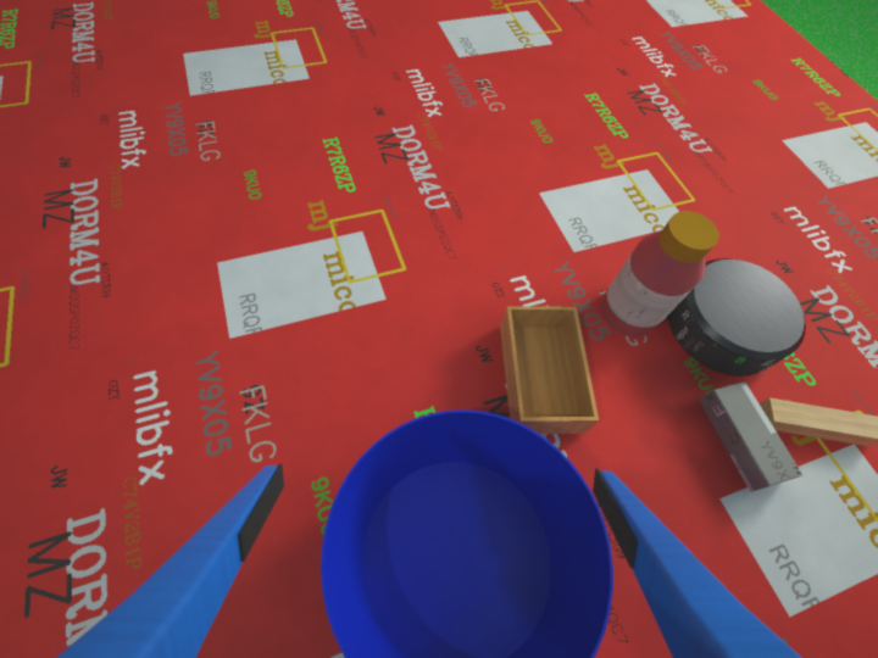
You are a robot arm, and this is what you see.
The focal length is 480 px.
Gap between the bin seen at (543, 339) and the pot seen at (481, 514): 2 cm
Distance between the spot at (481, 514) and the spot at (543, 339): 13 cm
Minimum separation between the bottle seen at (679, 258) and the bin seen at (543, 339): 3 cm
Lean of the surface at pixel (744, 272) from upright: 90 degrees
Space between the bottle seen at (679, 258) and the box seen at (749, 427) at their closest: 6 cm
